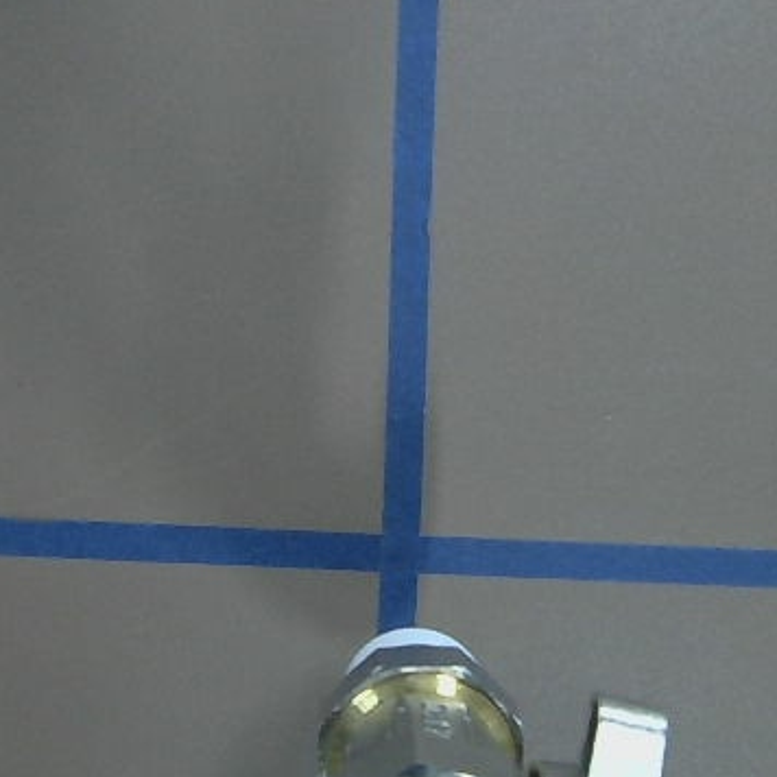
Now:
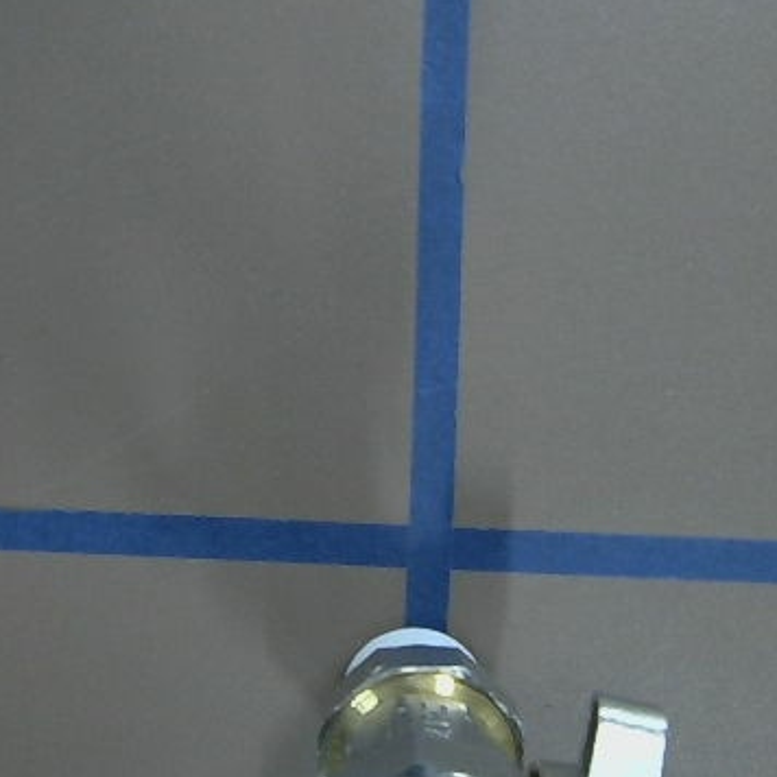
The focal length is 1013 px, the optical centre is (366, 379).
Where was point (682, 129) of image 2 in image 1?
[619, 191]
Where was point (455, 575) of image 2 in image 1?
[422, 578]
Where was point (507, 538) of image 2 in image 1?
[468, 545]
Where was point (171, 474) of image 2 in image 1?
[172, 489]
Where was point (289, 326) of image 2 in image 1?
[278, 359]
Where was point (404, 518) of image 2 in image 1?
[378, 528]
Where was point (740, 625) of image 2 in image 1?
[671, 622]
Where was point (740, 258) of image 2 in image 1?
[670, 302]
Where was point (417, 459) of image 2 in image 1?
[390, 476]
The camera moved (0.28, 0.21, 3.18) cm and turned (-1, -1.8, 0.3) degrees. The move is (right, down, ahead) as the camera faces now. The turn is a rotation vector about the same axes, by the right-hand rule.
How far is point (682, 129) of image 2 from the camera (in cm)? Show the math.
In image 1: (619, 191)
Lens distortion: small
Corrected for the turn = (619, 191) rotated by (1, 1.8, -0.3) degrees = (653, 170)
Shift in y = 170 - 129 = 41 px
Pixels from centre = 170 - 379 = -209 px
Depth = (focal length · move down - pixels from centre · move ahead) / shift = (1013 · 0.21 - (-209) · 3.18) / 41 = (212.73 - (-664.62)) / 41 = 877.35 / 41 = 21.4 cm
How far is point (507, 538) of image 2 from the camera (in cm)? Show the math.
In image 1: (468, 545)
Lens distortion: small
Corrected for the turn = (468, 545) rotated by (1, 1.8, -0.3) degrees = (501, 527)
Shift in y = 527 - 538 = -11 px
Pixels from centre = 527 - 379 = 148 px
Depth = (focal length · move down - pixels from centre · move ahead) / shift = (1013 · 0.21 - 148 · 3.18) / (-11) = (212.73 - 470.64) / (-11) = -257.91 / (-11) = 23.4 cm
